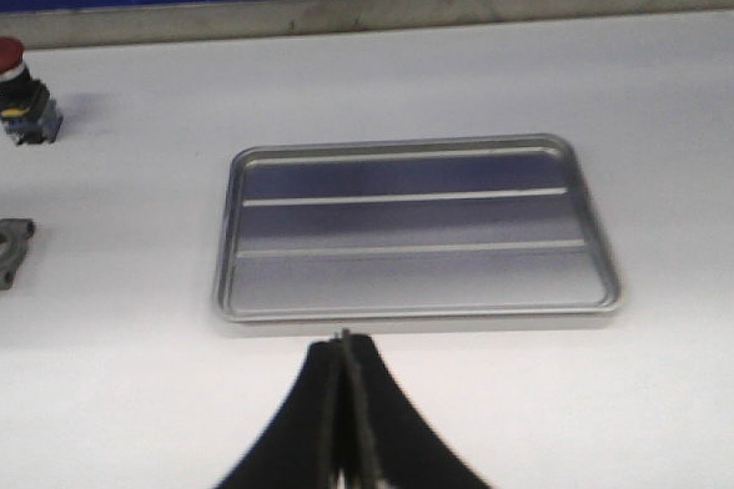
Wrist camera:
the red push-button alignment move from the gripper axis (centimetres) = 22.3 to the left, 0.6 up
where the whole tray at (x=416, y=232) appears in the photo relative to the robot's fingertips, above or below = above
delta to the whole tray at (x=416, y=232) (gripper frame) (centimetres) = 5.1 to the right, 7.1 down, 25.4 forward
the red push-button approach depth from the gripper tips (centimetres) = 33.6
